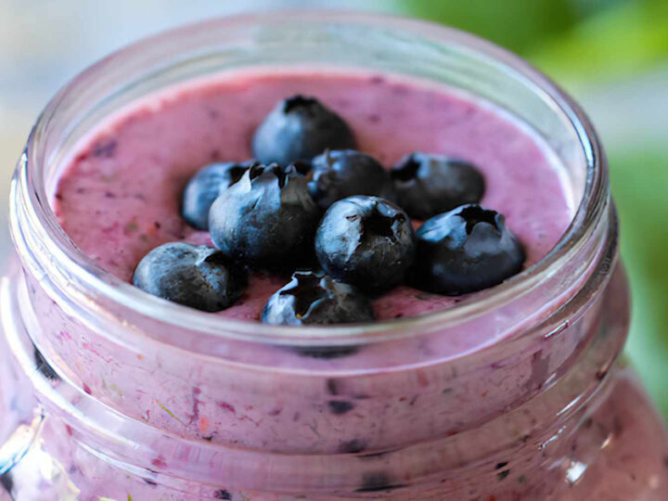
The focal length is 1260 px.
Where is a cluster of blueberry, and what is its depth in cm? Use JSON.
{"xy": [334, 237], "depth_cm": 14.8}
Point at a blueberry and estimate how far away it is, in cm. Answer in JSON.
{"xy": [190, 276], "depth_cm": 15.0}
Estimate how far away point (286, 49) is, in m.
0.209
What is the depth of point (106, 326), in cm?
14.4
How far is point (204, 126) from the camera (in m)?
0.190
